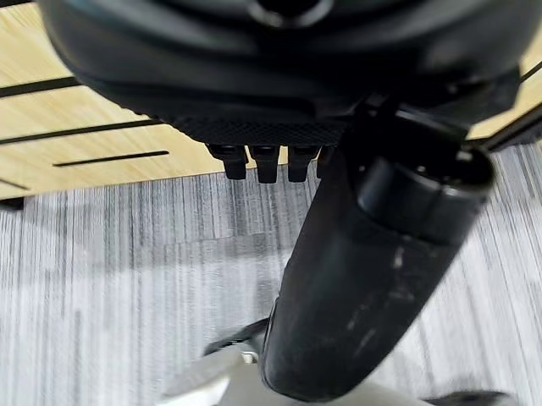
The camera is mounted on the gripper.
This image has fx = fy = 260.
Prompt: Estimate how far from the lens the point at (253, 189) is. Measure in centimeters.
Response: 65.4 cm.

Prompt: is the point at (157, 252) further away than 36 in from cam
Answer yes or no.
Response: No.

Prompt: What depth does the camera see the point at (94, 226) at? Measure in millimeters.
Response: 648 mm.

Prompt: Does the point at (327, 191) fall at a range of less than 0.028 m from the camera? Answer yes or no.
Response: No.

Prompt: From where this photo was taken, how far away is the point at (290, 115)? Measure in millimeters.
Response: 65 mm.

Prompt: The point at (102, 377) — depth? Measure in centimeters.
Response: 57.4 cm.

